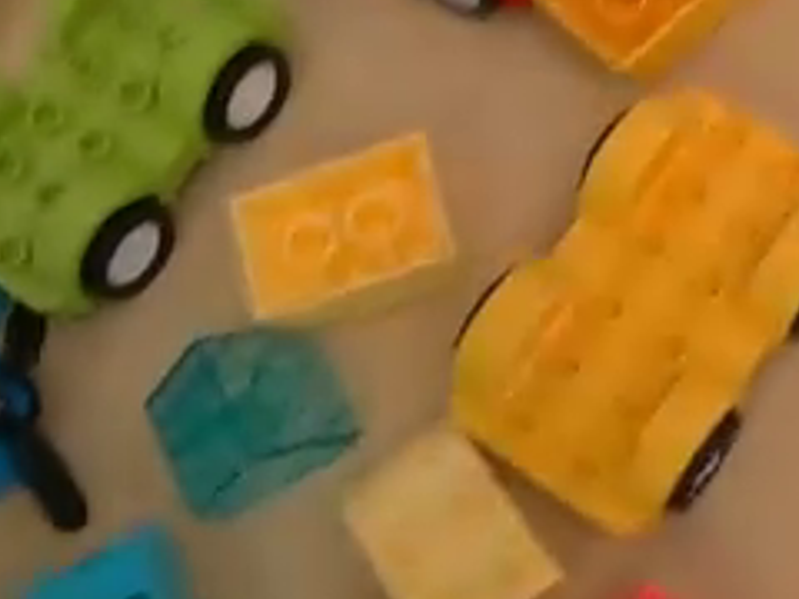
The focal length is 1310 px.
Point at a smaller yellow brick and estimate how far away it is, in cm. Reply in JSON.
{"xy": [441, 527], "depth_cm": 28.4}
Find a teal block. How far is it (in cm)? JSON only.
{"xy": [248, 410], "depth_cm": 29.2}
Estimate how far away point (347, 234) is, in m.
0.303
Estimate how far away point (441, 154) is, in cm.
32.5
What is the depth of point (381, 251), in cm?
30.1
